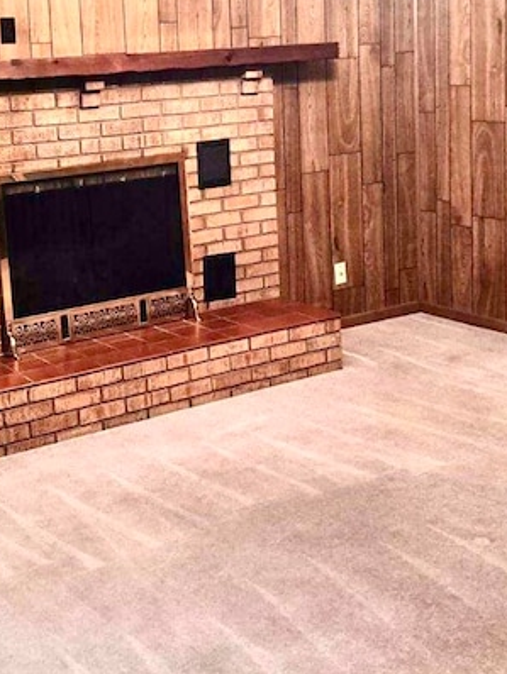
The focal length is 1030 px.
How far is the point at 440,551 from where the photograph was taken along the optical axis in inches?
133

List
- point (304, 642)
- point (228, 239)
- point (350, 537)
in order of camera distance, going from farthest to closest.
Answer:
point (228, 239), point (350, 537), point (304, 642)

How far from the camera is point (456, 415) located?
4.51 m

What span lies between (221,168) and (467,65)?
1513mm

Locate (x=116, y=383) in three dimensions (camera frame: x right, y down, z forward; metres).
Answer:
(-0.59, 0.20, 4.44)

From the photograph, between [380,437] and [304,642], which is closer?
[304,642]

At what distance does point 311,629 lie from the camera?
2.97m

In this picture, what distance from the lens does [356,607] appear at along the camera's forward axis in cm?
307

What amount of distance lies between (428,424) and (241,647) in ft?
5.84

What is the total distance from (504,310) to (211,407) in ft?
6.13

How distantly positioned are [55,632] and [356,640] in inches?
32.5

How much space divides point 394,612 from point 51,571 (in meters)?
1.04

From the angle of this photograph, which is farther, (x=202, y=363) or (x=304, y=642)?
(x=202, y=363)

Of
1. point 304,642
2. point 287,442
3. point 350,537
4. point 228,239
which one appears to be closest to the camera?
point 304,642

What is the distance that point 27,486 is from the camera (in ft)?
12.8

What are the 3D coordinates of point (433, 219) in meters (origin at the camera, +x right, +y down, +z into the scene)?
(1.02, -0.68, 5.95)

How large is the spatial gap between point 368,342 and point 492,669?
2.91 m

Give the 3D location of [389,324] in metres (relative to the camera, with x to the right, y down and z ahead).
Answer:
(0.76, -0.08, 5.93)

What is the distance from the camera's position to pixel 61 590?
10.4 ft

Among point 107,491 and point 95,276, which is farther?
point 95,276

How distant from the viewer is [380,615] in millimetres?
3032

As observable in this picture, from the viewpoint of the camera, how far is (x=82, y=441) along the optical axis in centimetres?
435

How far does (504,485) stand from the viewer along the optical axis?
383 cm
